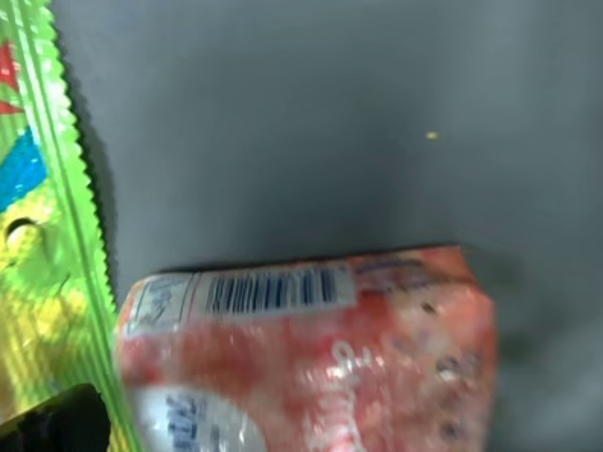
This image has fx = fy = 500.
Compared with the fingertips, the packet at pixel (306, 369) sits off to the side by 0.4 inches to the left.
